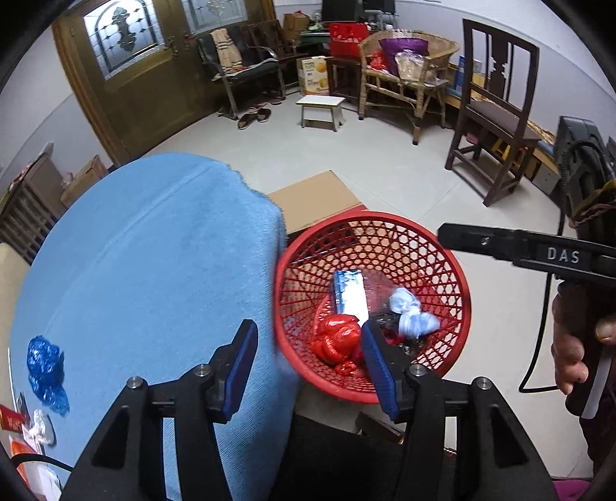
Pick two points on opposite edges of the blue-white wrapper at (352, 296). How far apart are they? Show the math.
True size ≈ 4.5 cm
Edges: (334, 299), (365, 295)
Size in the image = √((365 - 334)² + (299 - 295)²) = 31 px
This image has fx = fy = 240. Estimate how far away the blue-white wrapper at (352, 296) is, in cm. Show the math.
Depth = focal length × true size / size in the image = 240 × 4.5 / 31 = 34.8 cm
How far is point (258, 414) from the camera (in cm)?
16.1
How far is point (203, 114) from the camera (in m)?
2.048
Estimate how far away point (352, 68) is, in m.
1.362
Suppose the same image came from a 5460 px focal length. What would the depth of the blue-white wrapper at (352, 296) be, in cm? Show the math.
Depth = focal length × true size / size in the image = 5460 × 4.5 / 31 = 792.6 cm
